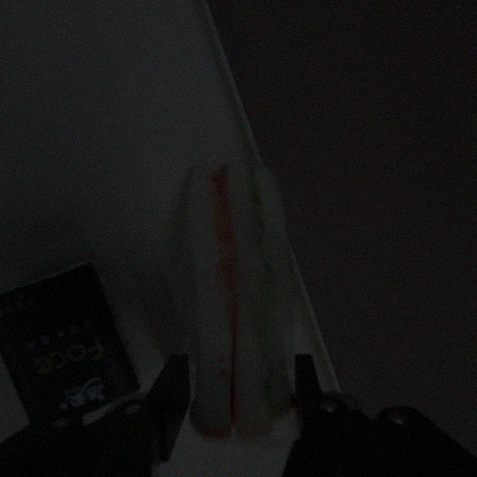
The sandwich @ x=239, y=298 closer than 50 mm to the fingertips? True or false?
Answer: True.
